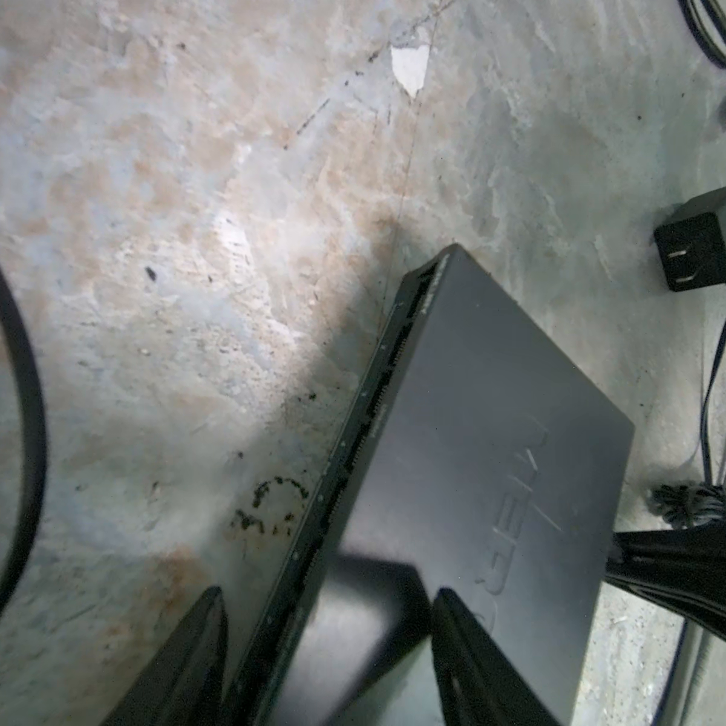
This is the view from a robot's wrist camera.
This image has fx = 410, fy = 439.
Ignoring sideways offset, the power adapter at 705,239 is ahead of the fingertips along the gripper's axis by 14.4 cm.
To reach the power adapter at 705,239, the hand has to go right.
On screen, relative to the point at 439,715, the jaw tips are higher.
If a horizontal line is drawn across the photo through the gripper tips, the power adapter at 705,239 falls above it.
